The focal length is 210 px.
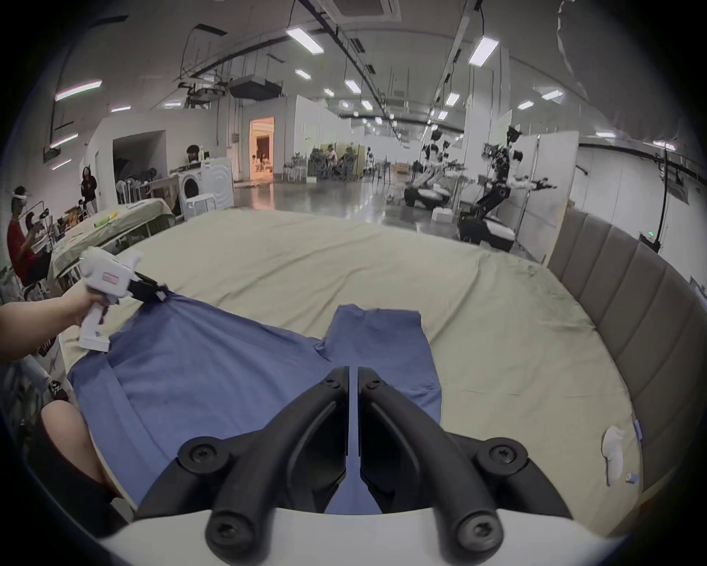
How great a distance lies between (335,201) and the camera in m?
3.738

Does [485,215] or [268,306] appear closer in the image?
[268,306]

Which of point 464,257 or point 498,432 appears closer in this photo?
point 498,432

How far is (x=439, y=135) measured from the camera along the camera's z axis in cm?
298.2

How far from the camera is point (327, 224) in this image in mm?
885

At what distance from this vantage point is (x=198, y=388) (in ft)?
0.708

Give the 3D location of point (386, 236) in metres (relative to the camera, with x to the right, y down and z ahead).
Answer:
(0.131, -0.184, 0.808)

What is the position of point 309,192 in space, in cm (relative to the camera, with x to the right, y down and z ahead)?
(-100.2, -203.9, 437.9)

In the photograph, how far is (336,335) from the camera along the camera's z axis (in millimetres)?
346

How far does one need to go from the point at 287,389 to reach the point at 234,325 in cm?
16.9

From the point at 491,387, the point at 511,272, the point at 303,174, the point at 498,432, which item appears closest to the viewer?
the point at 498,432

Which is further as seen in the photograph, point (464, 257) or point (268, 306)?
point (464, 257)

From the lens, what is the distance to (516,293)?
52.9 centimetres

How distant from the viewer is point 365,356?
0.315 metres

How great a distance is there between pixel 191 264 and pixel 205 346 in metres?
0.378

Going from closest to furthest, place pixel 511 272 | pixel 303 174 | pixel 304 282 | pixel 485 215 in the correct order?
pixel 304 282, pixel 511 272, pixel 485 215, pixel 303 174

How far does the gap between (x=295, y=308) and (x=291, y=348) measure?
110 millimetres

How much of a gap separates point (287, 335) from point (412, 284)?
33.6 cm

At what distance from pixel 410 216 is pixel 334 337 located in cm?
313.5

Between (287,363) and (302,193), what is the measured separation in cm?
459.5

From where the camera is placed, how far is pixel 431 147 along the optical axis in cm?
301.8

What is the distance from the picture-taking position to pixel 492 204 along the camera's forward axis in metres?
1.942

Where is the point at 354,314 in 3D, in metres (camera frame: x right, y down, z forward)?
(0.001, 0.057, 0.388)
